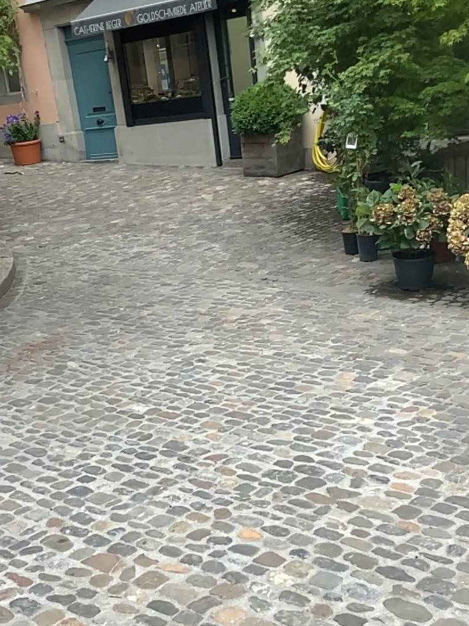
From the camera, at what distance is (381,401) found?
450 cm

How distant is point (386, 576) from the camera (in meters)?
3.00

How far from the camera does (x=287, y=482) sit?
3.75 meters

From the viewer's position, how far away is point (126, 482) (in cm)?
388

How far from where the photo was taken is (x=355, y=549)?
318cm
